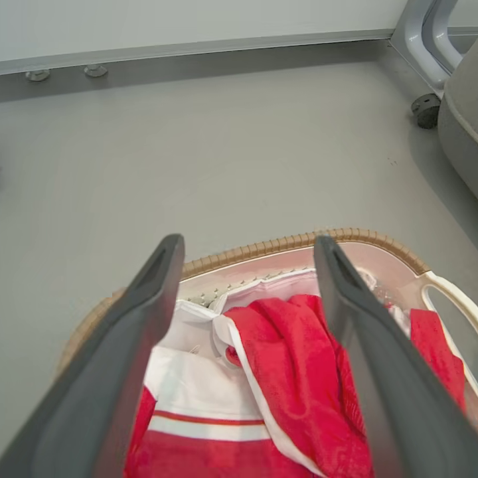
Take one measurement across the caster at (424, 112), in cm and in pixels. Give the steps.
True span ≈ 5.9 cm
Edge pixels: (422, 127), (427, 93)
Apparent span = √((427 − 422)² + (127 − 93)²) = 34 px
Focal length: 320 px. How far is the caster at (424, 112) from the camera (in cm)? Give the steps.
Depth = focal length × true span / apparent span = 320 × 5.9 / 34 = 55.5 cm
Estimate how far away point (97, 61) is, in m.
0.485
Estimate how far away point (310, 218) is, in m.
0.462
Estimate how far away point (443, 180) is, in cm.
53.2
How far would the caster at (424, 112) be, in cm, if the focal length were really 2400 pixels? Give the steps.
Depth = focal length × true span / apparent span = 2400 × 5.9 / 34 = 416.5 cm
